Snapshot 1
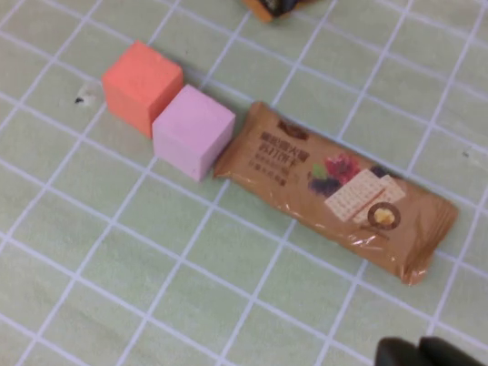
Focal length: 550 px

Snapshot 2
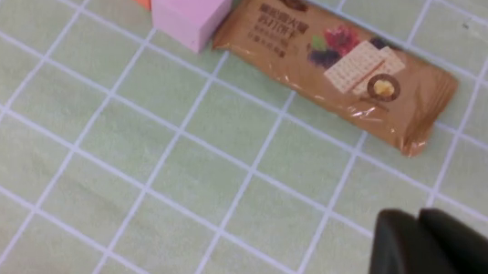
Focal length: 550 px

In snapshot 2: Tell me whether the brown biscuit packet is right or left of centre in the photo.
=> Right.
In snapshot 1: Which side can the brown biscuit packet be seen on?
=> Right.
